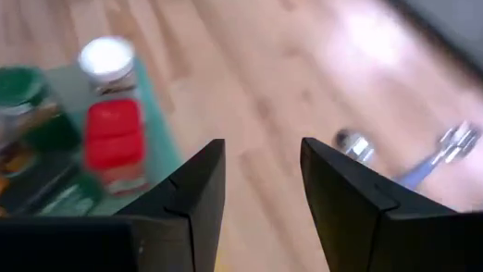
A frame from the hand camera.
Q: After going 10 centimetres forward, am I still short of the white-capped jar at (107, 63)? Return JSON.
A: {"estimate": true}
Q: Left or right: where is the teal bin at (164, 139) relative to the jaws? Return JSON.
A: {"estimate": "left"}
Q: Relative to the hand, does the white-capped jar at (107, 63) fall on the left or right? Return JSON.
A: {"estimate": "left"}
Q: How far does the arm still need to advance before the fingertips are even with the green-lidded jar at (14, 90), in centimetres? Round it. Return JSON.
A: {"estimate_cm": 13}
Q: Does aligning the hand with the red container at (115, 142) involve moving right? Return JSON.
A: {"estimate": false}
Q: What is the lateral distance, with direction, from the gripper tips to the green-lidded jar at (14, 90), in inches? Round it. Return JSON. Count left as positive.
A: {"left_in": 8}
